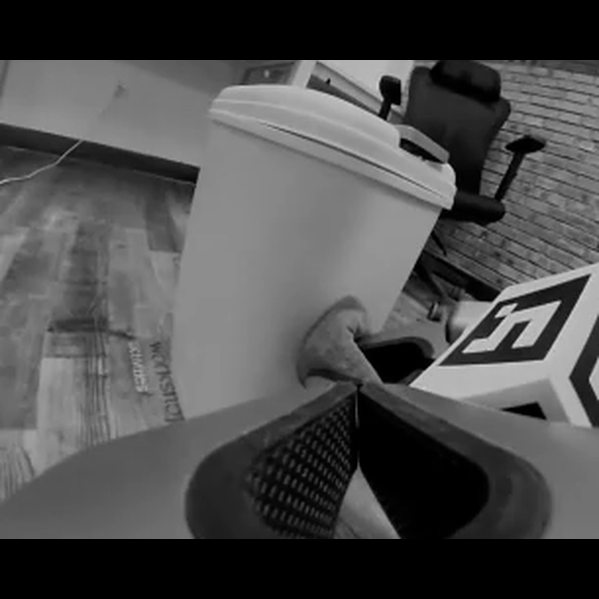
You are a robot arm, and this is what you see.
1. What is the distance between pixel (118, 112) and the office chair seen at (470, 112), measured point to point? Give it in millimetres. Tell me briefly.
Just about 1670 millimeters.
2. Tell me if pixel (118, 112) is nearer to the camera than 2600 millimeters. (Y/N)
Y
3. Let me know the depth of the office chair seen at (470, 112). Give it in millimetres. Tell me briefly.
Depth: 1034 millimeters.
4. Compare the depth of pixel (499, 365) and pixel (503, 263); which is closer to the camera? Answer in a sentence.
Pixel (499, 365) is nearer the lens.
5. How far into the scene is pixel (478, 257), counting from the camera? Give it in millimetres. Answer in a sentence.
I'd say 1310 millimeters.
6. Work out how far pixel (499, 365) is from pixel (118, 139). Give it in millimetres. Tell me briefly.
About 1689 millimeters.
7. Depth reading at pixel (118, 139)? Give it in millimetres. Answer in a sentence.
The camera is 1240 millimeters from pixel (118, 139).
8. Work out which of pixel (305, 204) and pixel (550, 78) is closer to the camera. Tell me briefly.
Pixel (305, 204), it seems.
